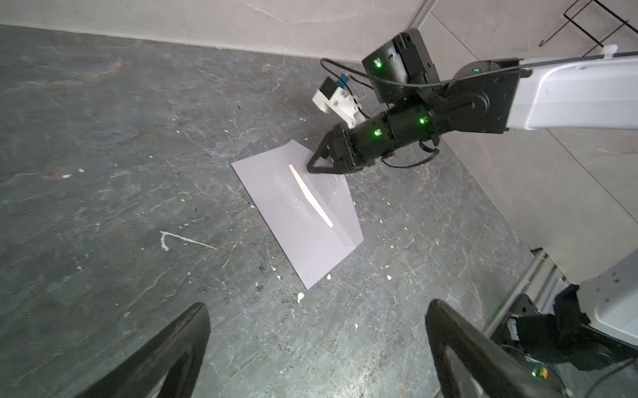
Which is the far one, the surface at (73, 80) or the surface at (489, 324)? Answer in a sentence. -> In this photo, of the surface at (73, 80) and the surface at (489, 324), the more distant one is the surface at (489, 324).
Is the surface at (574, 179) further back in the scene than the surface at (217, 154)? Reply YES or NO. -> YES
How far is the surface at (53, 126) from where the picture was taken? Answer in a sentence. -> The surface at (53, 126) lies at roughly 11.4 inches from the camera.
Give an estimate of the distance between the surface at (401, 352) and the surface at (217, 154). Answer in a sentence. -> As the crow flies, the surface at (401, 352) to the surface at (217, 154) is 15.6 inches.
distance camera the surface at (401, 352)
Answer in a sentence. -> The distance between the lens and the surface at (401, 352) is 12.7 inches.
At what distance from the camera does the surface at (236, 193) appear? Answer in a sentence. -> From the viewpoint of this photo, the surface at (236, 193) is 13.5 inches away.
